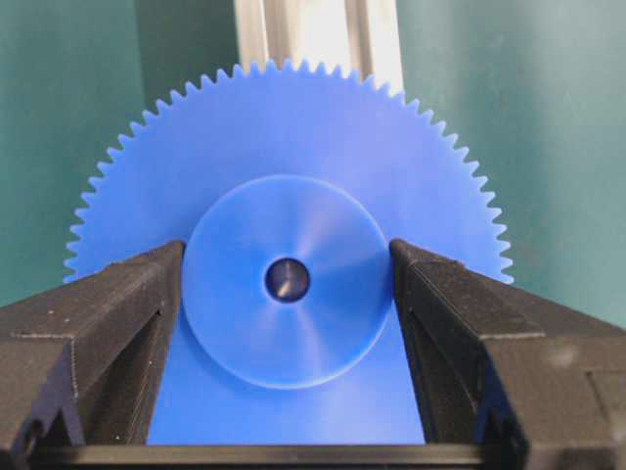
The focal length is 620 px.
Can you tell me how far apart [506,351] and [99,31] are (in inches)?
8.06

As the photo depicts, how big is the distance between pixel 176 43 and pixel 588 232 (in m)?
0.162

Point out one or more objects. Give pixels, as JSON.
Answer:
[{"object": "blue gear", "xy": [293, 175]}]

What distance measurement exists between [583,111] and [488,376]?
0.501ft

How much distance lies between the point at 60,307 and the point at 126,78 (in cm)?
14.6

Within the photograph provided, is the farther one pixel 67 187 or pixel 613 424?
pixel 67 187

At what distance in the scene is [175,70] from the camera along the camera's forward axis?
0.768ft

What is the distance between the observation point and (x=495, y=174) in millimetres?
215

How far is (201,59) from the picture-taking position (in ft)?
0.764

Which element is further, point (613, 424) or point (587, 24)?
point (587, 24)

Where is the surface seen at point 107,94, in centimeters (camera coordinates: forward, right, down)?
(23.7, -7.4, -5.2)

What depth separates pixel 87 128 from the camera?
23.8 cm

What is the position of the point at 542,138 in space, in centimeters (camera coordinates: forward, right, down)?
(21.4, 8.3, -3.2)

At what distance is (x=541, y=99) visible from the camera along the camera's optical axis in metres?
0.214

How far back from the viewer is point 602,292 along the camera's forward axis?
0.679 feet

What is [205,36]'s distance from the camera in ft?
0.761

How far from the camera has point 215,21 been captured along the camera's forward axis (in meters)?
0.231

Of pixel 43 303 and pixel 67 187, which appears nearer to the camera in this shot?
pixel 43 303
